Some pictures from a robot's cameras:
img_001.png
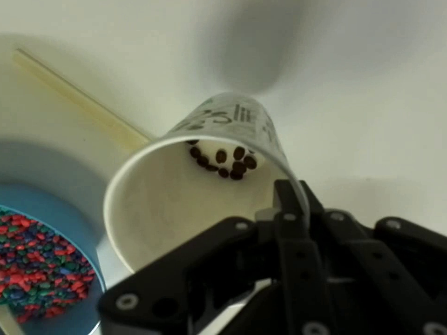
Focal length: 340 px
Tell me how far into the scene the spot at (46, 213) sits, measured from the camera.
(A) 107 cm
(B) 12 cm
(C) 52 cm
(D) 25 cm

(D) 25 cm

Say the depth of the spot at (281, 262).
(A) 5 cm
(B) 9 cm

(B) 9 cm

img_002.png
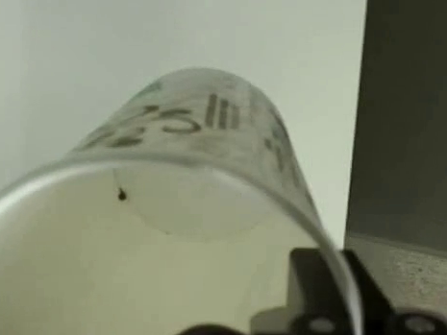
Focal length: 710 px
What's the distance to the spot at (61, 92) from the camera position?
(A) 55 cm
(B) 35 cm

(B) 35 cm

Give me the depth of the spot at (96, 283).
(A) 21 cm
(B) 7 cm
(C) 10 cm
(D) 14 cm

(A) 21 cm

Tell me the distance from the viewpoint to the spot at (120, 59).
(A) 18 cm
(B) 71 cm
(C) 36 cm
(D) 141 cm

(C) 36 cm

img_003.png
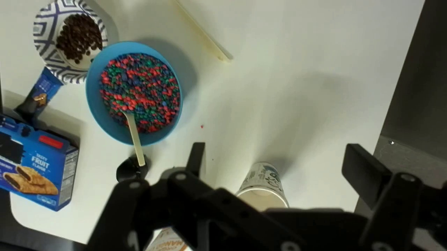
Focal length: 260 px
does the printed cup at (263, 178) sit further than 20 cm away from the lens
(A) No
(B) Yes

(B) Yes

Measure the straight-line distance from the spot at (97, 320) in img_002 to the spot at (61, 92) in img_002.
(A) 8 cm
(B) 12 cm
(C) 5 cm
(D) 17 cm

(D) 17 cm

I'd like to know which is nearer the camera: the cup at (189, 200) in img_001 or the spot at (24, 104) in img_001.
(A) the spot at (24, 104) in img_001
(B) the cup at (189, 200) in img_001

(B) the cup at (189, 200) in img_001

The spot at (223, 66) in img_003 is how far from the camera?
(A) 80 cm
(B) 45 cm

(B) 45 cm

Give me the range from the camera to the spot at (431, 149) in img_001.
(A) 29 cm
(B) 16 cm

(A) 29 cm

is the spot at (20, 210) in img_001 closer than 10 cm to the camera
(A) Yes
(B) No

(B) No

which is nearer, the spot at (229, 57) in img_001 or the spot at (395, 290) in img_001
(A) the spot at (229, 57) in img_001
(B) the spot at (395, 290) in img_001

(B) the spot at (395, 290) in img_001

